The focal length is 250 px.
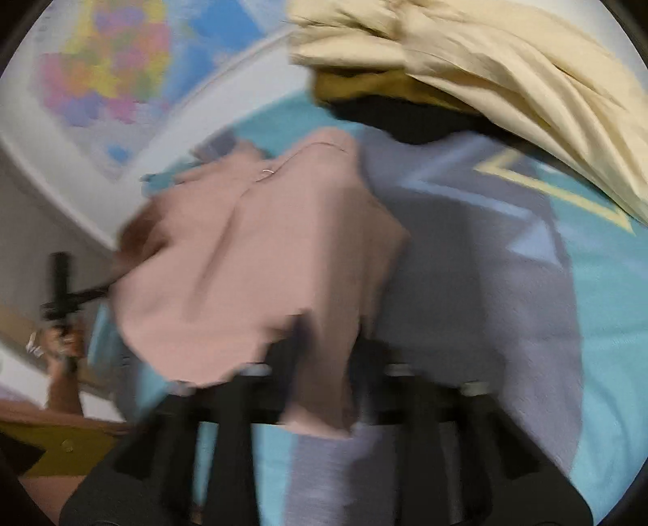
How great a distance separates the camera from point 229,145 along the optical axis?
419 mm

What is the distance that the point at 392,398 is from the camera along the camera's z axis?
0.236 feet

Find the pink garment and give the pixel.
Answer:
(244,259)

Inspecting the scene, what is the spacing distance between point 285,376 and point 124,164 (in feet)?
2.65

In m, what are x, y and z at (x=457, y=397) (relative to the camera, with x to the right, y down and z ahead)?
(0.045, 0.044, 0.068)

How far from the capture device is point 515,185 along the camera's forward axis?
137 millimetres

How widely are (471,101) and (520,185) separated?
77 mm

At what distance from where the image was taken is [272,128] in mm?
384

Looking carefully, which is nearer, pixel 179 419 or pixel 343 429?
pixel 179 419

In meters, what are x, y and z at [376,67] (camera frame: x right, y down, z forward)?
(0.047, -0.187, 0.172)

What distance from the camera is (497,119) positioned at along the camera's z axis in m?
0.13

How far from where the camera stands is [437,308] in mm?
132

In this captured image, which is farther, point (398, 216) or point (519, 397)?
point (398, 216)

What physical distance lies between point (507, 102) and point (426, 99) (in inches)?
2.97

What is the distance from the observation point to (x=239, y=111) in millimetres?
364

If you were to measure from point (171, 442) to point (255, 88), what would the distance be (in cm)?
45.9

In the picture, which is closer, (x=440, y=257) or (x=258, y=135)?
(x=440, y=257)

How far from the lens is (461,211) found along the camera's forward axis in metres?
0.15
